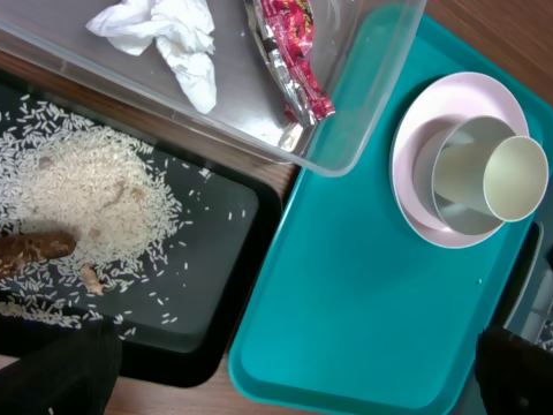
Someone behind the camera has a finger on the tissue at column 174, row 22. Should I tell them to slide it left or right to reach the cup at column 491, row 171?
right

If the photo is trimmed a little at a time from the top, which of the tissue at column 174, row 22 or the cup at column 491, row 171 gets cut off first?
the tissue

